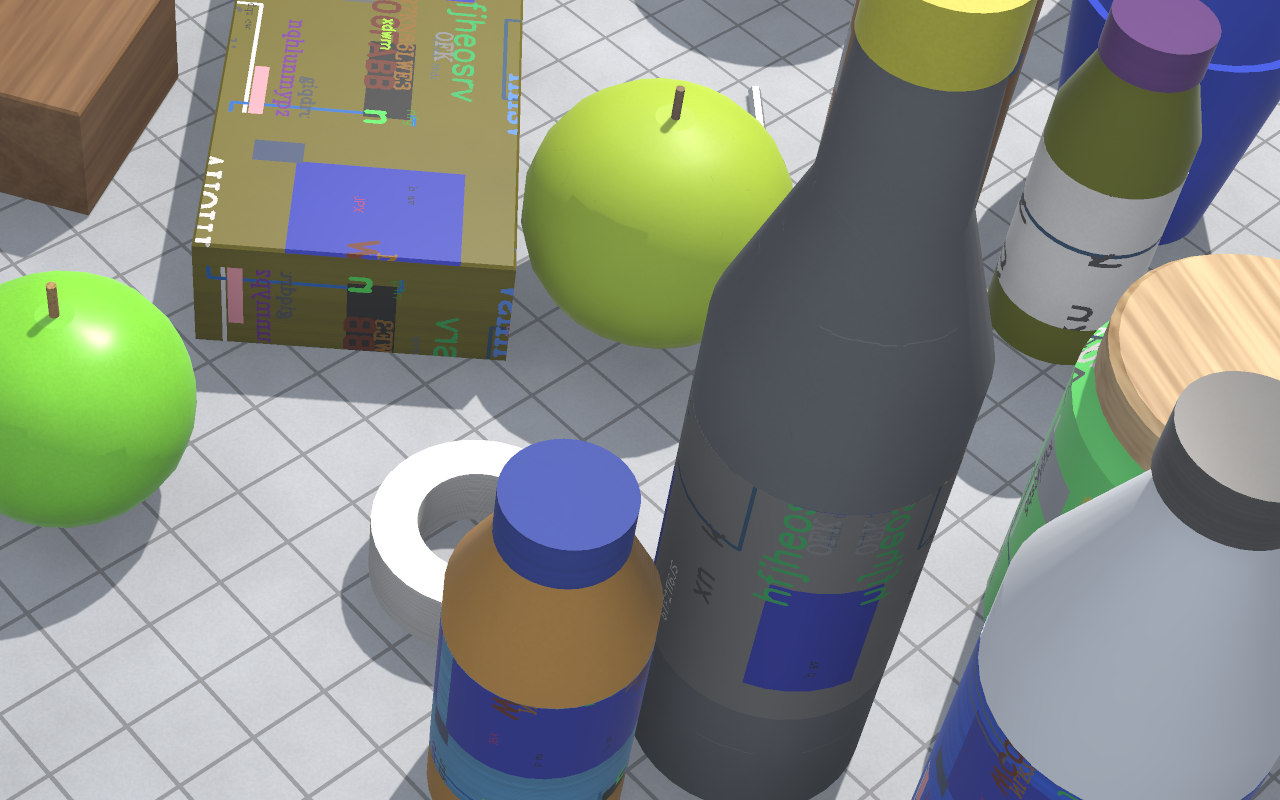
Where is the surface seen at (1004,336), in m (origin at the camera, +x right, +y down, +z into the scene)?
(0.110, -0.019, 0.633)

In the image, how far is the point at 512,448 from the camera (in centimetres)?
55.5

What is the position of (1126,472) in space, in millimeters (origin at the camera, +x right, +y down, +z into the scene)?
(110, 16, 474)

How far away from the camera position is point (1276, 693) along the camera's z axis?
37.9 centimetres

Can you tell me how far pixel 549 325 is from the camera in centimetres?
61.4

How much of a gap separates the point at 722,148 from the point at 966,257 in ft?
0.585

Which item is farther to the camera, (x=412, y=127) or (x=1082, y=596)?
(x=412, y=127)

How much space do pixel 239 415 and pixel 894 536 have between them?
216 mm

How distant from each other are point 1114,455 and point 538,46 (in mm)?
296

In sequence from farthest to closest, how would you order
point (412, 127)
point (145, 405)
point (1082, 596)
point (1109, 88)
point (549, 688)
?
point (412, 127) > point (1109, 88) > point (145, 405) > point (549, 688) > point (1082, 596)

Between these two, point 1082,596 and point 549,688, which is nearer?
point 1082,596

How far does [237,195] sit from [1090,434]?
245mm

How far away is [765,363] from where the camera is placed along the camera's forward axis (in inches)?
16.17

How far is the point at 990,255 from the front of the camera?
65.9 centimetres

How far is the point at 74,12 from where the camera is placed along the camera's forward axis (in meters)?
0.621

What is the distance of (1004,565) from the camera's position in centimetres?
53.8

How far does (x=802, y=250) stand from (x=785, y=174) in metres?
0.191

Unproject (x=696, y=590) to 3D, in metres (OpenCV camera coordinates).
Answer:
(0.013, 0.042, 0.464)

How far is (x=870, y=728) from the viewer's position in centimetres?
53.2

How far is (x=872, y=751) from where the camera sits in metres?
0.528

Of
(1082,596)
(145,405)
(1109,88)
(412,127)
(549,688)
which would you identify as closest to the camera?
(1082,596)

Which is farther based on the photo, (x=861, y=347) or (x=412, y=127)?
(x=412, y=127)

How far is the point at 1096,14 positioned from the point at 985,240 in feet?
0.270
